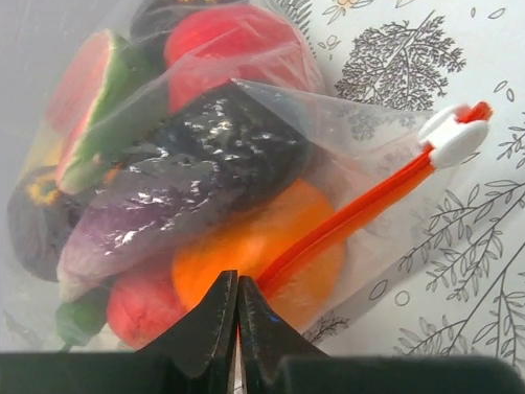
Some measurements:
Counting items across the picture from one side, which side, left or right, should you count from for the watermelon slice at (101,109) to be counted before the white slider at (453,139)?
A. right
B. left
B. left
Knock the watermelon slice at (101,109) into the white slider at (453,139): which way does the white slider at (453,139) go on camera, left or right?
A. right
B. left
A. right
